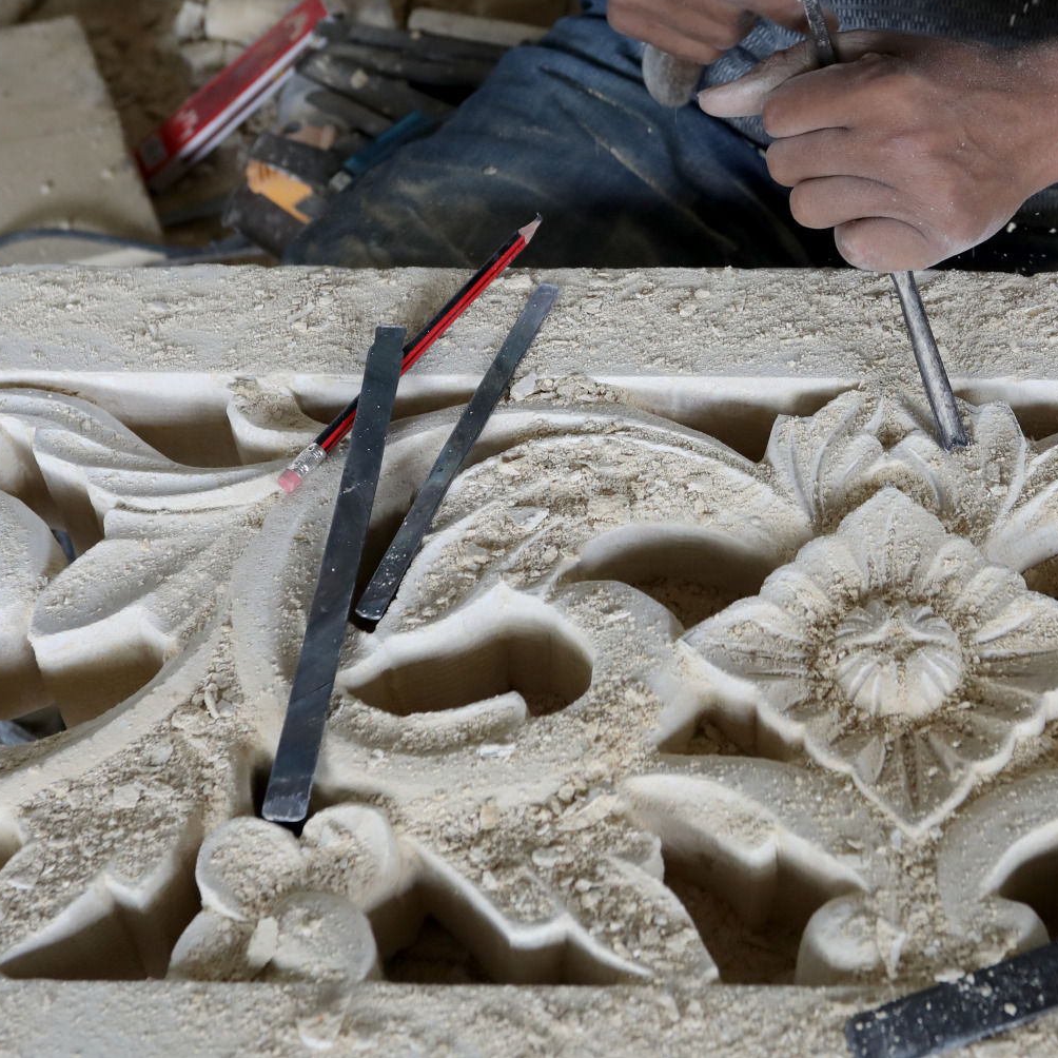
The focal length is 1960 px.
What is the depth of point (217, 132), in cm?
158.8
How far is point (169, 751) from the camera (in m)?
0.739
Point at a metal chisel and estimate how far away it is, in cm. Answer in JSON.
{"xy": [332, 585], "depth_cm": 76.8}
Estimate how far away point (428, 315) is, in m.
0.878
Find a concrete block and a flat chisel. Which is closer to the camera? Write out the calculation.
Concrete block: at (41, 145), depth: about 156.0 cm
Flat chisel: at (453, 463), depth: about 81.1 cm
Comparison: 81.1 < 156.0
Closer to the camera: flat chisel
